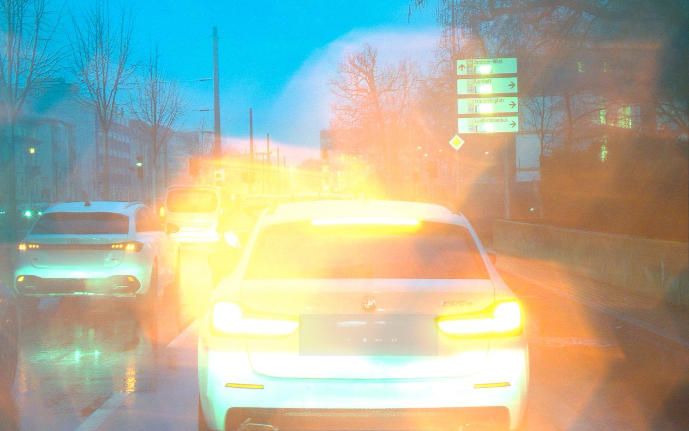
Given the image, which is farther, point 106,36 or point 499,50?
point 499,50

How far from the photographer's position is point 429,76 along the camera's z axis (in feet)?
118

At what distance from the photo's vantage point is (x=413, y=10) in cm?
3574

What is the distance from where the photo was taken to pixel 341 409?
20.0ft

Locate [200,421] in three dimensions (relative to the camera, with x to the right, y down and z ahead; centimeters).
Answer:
(-70, 102, 604)

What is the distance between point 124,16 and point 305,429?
29.3m

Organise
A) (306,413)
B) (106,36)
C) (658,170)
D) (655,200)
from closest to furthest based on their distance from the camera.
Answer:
(306,413) < (658,170) < (655,200) < (106,36)

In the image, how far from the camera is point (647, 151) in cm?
2336

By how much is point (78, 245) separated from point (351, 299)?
10.1 metres

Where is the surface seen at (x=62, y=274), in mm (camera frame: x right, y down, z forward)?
(-3548, 796, 15576)

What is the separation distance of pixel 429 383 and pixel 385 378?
0.22m

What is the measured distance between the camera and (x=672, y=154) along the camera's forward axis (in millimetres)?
23112

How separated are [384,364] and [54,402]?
10.3m

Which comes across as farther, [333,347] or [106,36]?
[106,36]

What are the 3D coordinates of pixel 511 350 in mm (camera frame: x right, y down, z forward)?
(847, 687, 6133)

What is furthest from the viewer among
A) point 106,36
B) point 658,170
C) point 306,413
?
point 106,36

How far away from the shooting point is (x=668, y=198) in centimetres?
2028

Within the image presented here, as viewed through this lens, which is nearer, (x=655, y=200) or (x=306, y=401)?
(x=306, y=401)

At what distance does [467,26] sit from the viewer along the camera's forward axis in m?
35.7

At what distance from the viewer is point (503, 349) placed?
6157mm

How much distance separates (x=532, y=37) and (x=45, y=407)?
23.2m

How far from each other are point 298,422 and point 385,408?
436mm

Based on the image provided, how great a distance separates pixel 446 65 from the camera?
118 feet
